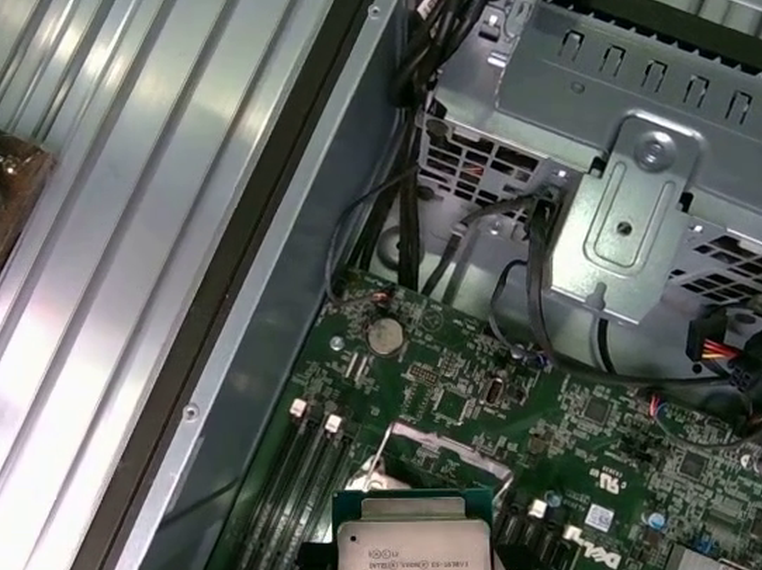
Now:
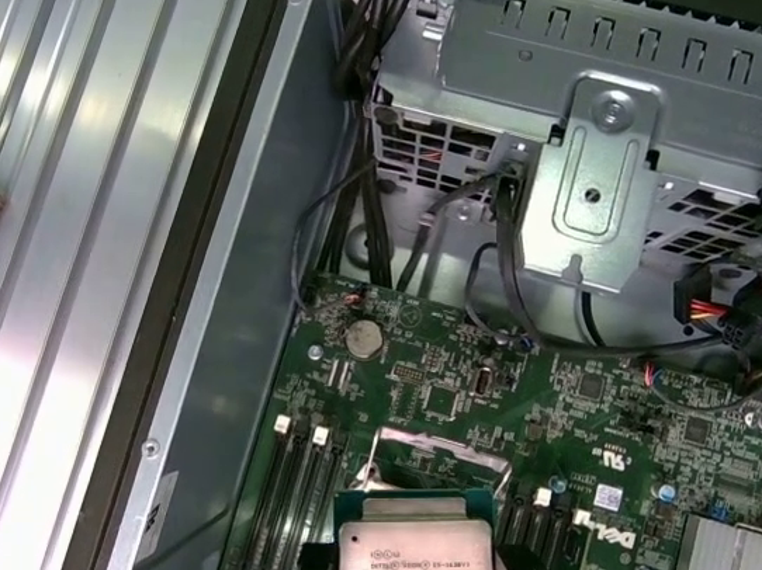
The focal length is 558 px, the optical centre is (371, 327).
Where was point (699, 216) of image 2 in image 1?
[722, 261]
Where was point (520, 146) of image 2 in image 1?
[561, 173]
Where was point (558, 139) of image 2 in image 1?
[599, 171]
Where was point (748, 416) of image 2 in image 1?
[744, 457]
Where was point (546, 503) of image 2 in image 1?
[540, 515]
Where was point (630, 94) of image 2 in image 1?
[673, 137]
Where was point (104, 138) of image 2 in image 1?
[159, 112]
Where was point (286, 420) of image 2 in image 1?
[301, 404]
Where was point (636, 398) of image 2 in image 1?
[638, 426]
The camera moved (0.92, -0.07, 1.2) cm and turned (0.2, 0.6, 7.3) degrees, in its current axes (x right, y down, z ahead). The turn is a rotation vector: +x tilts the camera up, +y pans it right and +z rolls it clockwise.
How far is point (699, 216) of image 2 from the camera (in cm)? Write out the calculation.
In image 1: (722, 261)
Lens distortion: small
Without the rotation = (722, 261) rotated by (-0.2, -0.6, -7.3) degrees = (703, 220)
Disparity in x = 703 − 699 = 4 px, too small to triangulate
Estimated depth ≈ 25.3 cm
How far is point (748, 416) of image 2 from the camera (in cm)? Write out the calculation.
In image 1: (744, 457)
Lens distortion: small
Without the rotation = (744, 457) rotated by (-0.2, -0.6, -7.3) degrees = (749, 410)
Disparity in y = 410 − 416 = -6 px, too small to triangulate
Estimated depth ≈ 28.8 cm
